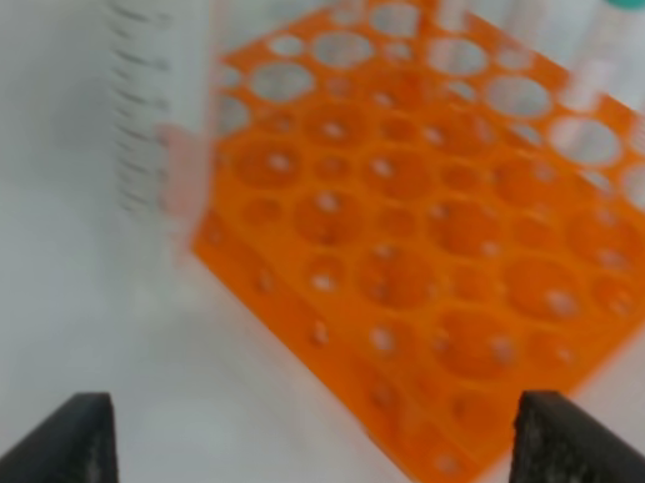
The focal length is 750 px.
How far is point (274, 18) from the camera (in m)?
0.47
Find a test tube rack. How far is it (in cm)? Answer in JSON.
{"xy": [445, 265], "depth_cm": 28.6}
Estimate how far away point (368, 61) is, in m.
0.36
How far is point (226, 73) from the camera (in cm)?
35.6
